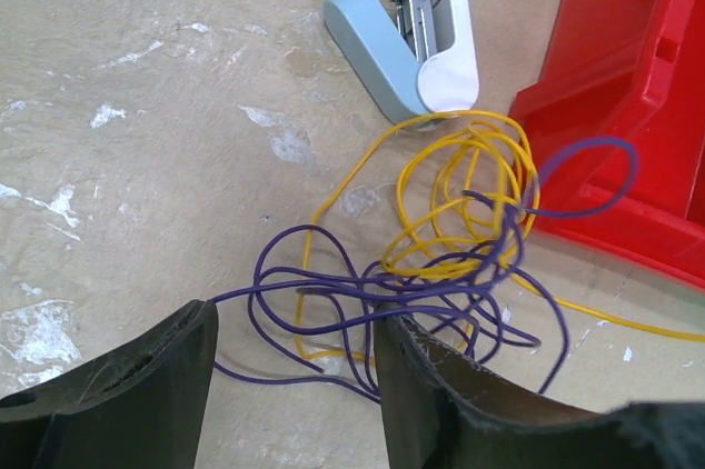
In this photo, is the red bin near (663,75) on the left or the right side of the gripper?
=> right
Which way along the image's horizontal axis does the blue-white stapler need to go to meet the red bin near (663,75)? Reply with left or right.
=> right
Is the gripper's fingertip position short of the red bin near (663,75) after moving 1 inch forward?
=> yes
